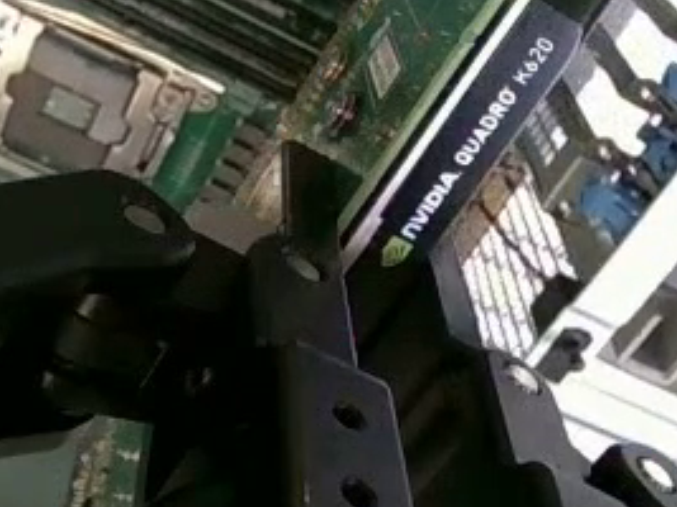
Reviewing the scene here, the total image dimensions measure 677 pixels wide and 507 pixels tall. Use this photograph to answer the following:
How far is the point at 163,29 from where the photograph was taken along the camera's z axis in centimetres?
38.2

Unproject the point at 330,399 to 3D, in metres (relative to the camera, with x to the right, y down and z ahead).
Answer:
(-0.001, 0.013, 0.091)

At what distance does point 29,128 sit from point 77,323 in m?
0.320

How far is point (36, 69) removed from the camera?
38.8cm

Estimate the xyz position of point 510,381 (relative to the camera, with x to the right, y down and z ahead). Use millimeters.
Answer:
(20, 15, 119)

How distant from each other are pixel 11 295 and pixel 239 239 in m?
0.038

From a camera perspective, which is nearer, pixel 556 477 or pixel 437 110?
pixel 556 477

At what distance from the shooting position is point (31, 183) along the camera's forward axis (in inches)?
4.06

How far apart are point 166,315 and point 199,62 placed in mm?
293

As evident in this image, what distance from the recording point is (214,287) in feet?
0.377

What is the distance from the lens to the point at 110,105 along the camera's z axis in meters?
0.396

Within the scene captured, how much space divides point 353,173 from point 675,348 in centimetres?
34.6

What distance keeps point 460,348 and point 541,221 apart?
0.227m

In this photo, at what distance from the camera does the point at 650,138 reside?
0.953ft

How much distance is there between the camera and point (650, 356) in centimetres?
45.0

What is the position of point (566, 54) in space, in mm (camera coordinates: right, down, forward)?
(28, -25, 126)

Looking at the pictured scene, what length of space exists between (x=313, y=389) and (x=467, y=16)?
0.188 feet

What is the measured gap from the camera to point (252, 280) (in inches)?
4.46

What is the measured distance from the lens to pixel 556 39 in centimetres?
12.5
